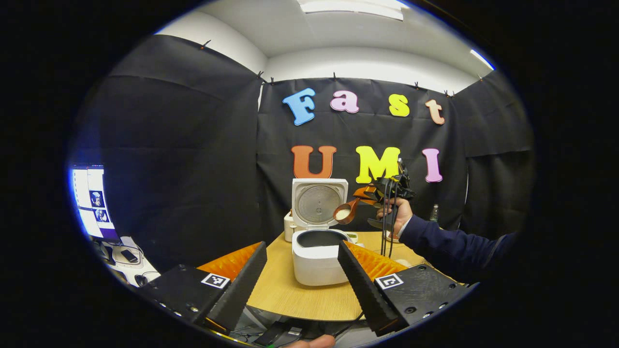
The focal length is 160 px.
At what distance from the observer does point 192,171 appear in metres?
0.641

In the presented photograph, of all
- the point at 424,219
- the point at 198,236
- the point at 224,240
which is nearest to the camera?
the point at 198,236

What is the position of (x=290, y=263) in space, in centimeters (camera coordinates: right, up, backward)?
(-7.5, -41.8, -55.1)

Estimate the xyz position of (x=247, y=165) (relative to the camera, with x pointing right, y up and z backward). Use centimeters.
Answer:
(-41.5, 8.6, -98.3)

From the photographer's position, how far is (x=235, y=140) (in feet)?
2.926

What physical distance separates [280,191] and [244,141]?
467mm

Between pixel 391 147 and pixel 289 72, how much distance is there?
1359 mm

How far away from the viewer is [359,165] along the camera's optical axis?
1.008 m

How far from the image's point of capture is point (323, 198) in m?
0.631

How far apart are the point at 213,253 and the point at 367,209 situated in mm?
1063

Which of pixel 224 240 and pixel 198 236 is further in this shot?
pixel 224 240

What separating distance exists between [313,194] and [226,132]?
686 millimetres

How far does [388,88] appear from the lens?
93.3 centimetres

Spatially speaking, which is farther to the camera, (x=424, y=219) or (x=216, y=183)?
(x=424, y=219)

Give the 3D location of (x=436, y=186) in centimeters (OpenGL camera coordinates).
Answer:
(95.8, -8.5, -85.6)

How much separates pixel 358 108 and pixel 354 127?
0.188 meters

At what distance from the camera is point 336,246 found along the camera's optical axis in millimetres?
423

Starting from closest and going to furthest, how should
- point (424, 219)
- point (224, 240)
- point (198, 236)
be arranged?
point (198, 236)
point (224, 240)
point (424, 219)

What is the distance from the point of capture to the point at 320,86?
103.7cm

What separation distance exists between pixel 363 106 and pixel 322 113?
1.053ft

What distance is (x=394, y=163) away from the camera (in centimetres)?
95.9

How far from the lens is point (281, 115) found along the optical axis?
1.084 m
